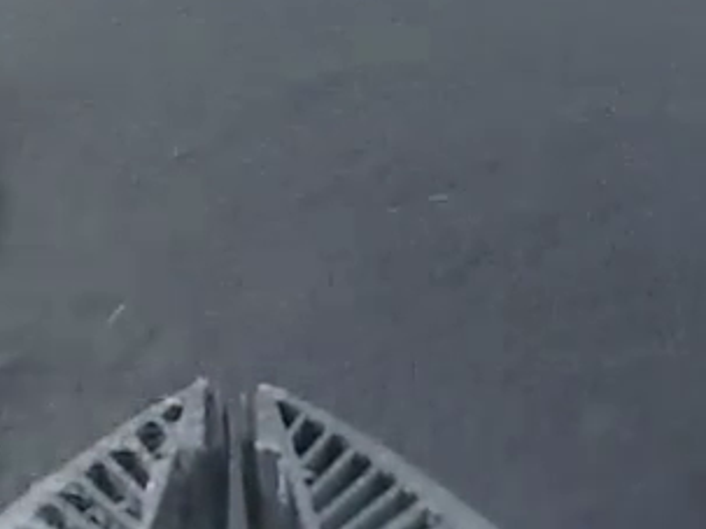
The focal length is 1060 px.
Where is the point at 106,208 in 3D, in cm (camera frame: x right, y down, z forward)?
(-6.5, -1.5, 27.5)

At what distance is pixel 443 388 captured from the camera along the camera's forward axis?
237mm

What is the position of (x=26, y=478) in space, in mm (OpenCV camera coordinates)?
(-74, 49, 236)

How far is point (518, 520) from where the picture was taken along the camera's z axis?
0.22m

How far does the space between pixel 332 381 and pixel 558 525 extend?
0.06 meters

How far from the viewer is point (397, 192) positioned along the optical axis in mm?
267

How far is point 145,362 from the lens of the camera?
24.9 cm

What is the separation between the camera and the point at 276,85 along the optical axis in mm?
291

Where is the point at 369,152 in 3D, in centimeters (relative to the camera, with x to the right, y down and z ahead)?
(0.4, -2.9, 27.5)

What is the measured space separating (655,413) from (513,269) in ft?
0.15

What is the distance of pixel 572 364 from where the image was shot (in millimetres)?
236

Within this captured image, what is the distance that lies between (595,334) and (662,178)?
4.7cm

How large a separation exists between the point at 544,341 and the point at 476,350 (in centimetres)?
1.5

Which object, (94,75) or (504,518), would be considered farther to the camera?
(94,75)

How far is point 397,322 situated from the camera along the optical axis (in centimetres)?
24.7

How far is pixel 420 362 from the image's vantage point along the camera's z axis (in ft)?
0.79

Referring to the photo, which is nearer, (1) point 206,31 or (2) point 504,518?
(2) point 504,518

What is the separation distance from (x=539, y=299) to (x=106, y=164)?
0.12m

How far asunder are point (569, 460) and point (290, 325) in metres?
0.07

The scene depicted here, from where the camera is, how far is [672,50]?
0.28 meters
